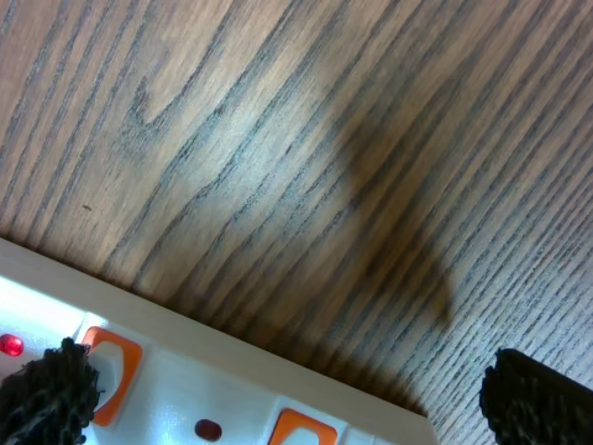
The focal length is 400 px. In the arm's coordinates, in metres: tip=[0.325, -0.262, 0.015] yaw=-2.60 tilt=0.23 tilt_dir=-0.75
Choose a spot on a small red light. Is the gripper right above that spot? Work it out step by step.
Small red light: pixel (10, 344)
Where the gripper would land: (304, 322)
Offset right in the image ≈ -0.073 m
Offset up in the image ≈ 0.002 m
Image right, in the arm's axes = (cos(yaw), sin(yaw)) = (cos(-2.60), sin(-2.60)) = (-0.857, -0.516)
Image up, in the arm's axes = (-sin(yaw), cos(yaw)) = (0.516, -0.857)
Move = offset right · image right + offset up · image up = -0.073 · (-0.857, -0.516) + 0.002 · (0.516, -0.857) = (0.064, 0.036) m
Target = tip + move = (0.325, -0.262) + (0.064, 0.036) = (0.389, -0.226) m
Length of the move = √(0.064² + 0.036²) = 0.073 m
Lined up (within 0.02 m)? 0.073 ≥ 0.02, so no
